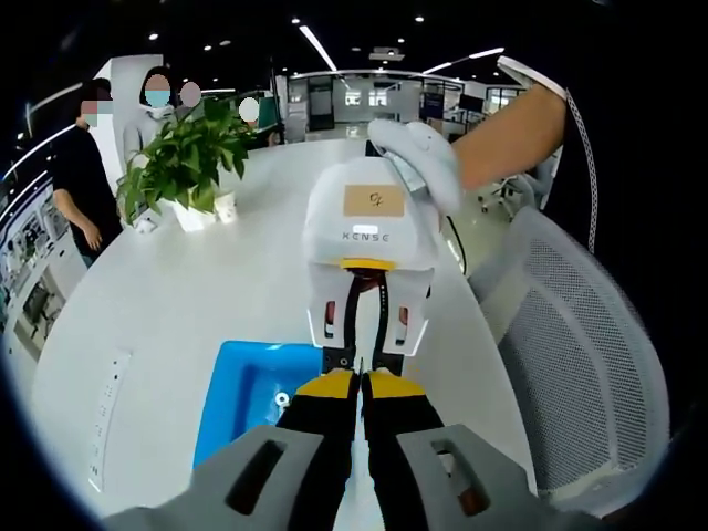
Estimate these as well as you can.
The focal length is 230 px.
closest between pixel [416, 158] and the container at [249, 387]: pixel [416, 158]
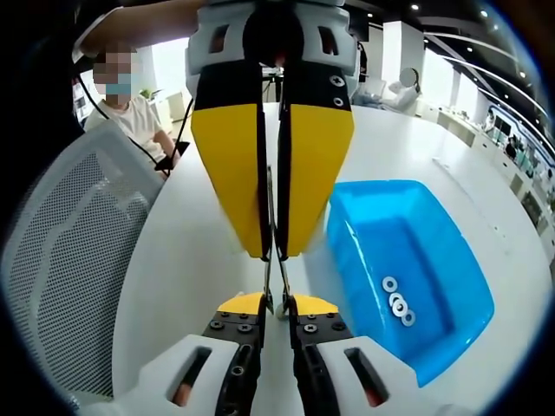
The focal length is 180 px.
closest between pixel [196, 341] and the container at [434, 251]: pixel [196, 341]
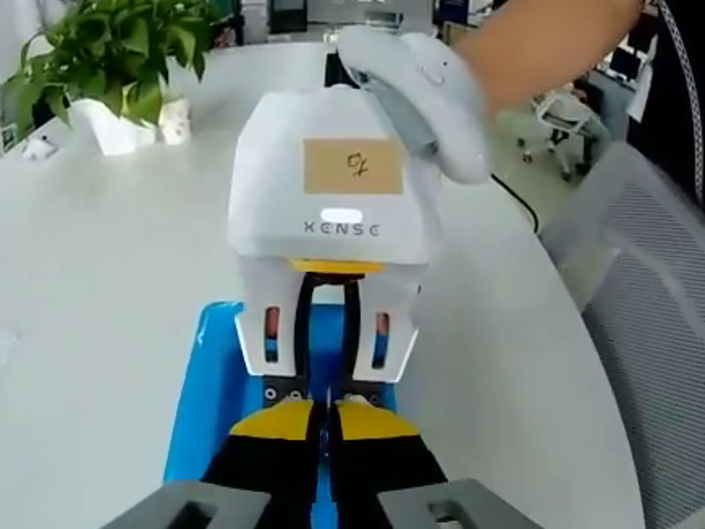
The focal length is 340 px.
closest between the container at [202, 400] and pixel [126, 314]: the container at [202, 400]
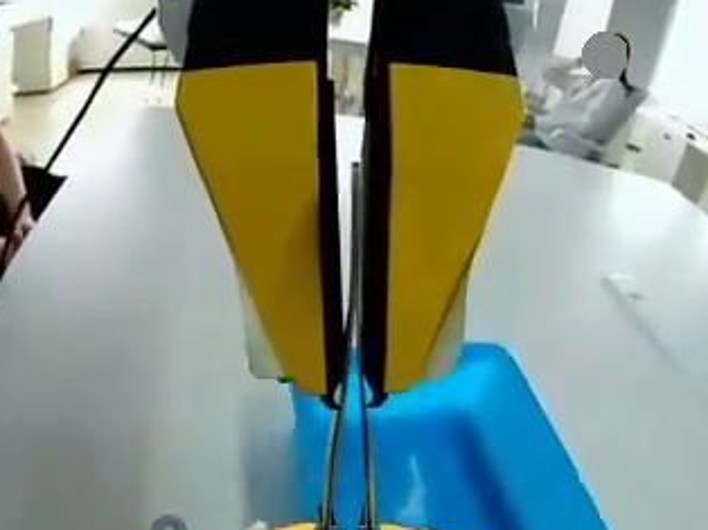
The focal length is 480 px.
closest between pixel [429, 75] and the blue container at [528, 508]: pixel [429, 75]
